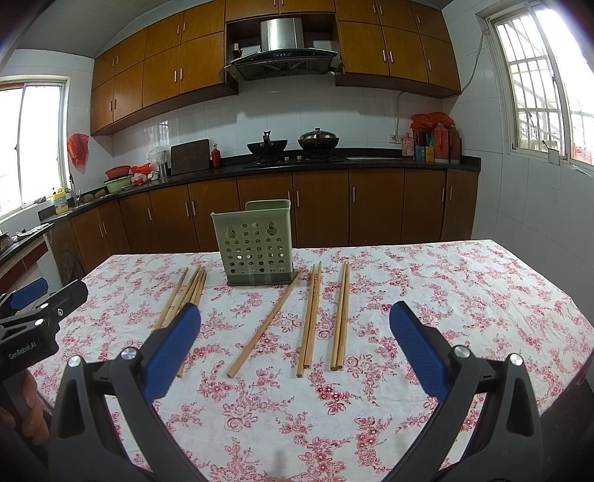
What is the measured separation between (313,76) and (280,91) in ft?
1.128

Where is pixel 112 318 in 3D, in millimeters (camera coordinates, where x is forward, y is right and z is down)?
(309, -348, 146)

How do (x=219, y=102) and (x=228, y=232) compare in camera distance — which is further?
(x=219, y=102)

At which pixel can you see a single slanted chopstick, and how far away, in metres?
[266,326], 0.314 metres

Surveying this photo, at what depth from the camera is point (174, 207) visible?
5.148ft

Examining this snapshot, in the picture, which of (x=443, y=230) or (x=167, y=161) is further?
(x=167, y=161)

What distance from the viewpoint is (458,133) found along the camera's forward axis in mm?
1490

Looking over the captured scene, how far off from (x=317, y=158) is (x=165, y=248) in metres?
1.453

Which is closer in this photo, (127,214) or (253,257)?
(253,257)

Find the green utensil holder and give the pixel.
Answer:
(252, 242)

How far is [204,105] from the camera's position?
1.786 m

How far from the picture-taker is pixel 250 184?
1.515 metres

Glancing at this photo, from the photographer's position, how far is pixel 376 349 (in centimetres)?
25.9

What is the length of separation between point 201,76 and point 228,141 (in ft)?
2.286

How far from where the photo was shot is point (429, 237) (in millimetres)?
1636

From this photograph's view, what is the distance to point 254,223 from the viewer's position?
372 millimetres

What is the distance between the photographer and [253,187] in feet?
4.992

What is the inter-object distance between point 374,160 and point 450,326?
1557mm

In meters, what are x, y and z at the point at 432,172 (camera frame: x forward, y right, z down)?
(1.439, 1.026, -0.519)
